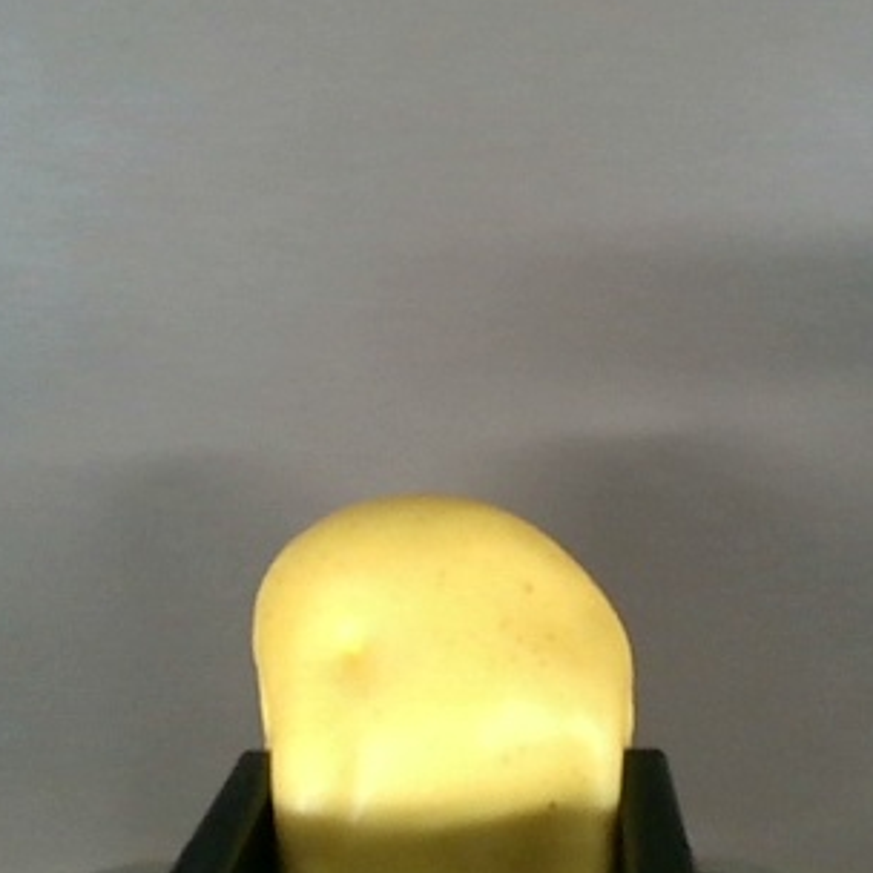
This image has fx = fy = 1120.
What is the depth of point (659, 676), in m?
0.260
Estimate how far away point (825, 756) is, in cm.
26.4
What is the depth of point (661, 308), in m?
0.246
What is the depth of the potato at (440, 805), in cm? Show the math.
Actual span ≈ 4.3 cm
Endpoints: (274, 805), (618, 805)
Span in the image = 618 - 274 = 344 px
Depth = focal length * actual span / span in the image = 1120 * 4.3 / 344 = 14.0 cm
